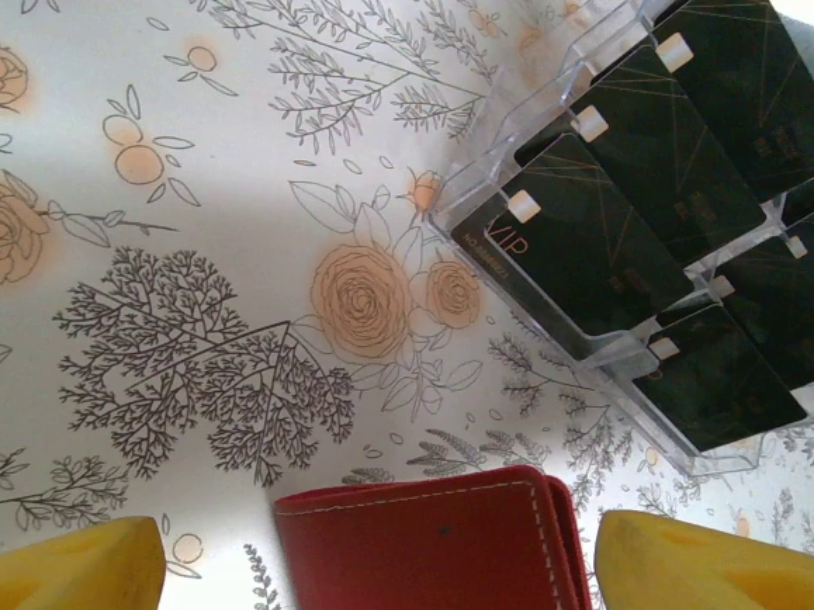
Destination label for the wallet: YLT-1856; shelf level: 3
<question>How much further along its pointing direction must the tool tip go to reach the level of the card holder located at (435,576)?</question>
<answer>0.016m</answer>
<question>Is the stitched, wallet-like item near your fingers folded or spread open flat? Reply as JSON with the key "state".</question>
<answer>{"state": "folded"}</answer>
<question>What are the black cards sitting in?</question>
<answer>A clear plastic holder</answer>
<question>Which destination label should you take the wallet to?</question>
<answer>YLT-1856</answer>
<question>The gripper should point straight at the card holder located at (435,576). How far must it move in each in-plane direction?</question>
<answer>Right 0.013m, then down 0.028m</answer>
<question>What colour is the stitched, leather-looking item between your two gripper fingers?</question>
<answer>The stitched item is red.</answer>
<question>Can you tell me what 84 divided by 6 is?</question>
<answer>14</answer>
